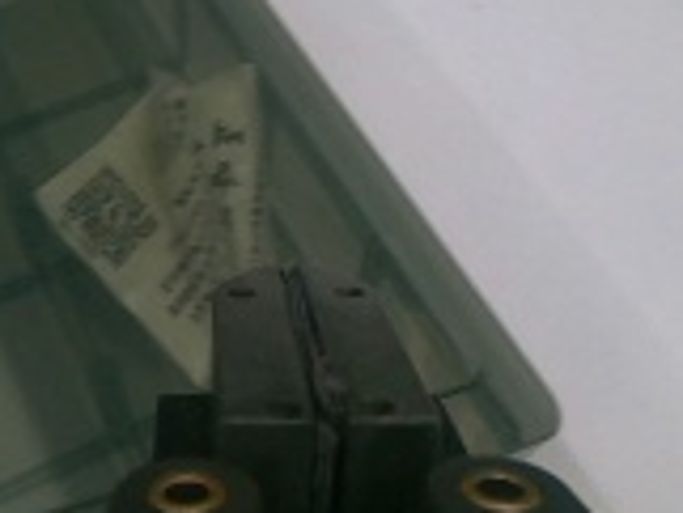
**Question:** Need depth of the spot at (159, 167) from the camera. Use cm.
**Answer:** around 22.5 cm

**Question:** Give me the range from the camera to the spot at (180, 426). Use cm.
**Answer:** around 8.6 cm

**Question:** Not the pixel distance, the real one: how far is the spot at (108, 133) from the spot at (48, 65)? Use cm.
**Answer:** around 3.1 cm

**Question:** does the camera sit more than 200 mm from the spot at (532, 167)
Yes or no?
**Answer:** yes

